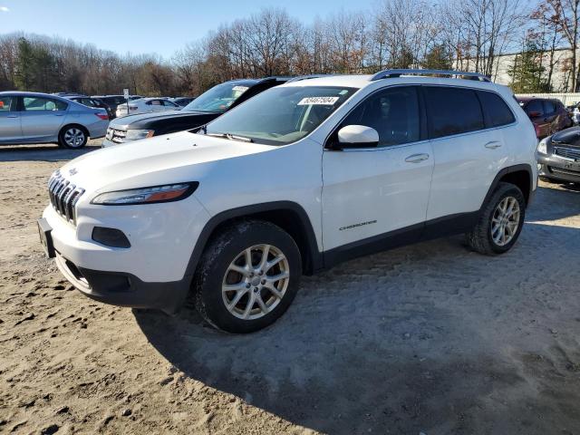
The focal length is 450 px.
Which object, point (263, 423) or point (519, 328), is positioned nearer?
point (263, 423)

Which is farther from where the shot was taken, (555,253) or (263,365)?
(555,253)

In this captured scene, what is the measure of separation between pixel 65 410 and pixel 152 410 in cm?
46

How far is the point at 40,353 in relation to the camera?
292 cm

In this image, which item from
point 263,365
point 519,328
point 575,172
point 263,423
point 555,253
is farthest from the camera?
point 575,172

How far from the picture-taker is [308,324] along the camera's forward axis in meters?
3.33

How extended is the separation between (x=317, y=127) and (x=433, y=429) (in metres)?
2.07

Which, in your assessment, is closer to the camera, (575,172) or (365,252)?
(365,252)

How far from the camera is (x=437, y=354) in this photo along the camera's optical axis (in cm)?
299

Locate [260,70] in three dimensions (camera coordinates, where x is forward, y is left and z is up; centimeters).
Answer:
(4388, 285, 1423)

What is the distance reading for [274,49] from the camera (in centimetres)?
4500

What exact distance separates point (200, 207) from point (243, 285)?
0.65m

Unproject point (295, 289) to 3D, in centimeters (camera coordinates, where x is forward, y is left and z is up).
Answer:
(328, -4, -52)

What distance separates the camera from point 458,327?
333 centimetres

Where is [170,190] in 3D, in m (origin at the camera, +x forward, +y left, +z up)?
(2.64, 0.69, 0.16)

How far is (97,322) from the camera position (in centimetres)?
332

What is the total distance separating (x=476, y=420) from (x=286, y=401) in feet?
3.33

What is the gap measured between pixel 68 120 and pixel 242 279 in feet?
37.0

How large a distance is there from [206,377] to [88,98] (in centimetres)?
2379

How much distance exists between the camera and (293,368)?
2.82 metres

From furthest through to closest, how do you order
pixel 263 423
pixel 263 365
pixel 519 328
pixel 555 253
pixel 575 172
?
pixel 575 172, pixel 555 253, pixel 519 328, pixel 263 365, pixel 263 423

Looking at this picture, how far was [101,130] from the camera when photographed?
1291 centimetres

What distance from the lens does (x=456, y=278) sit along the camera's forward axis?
4199 mm
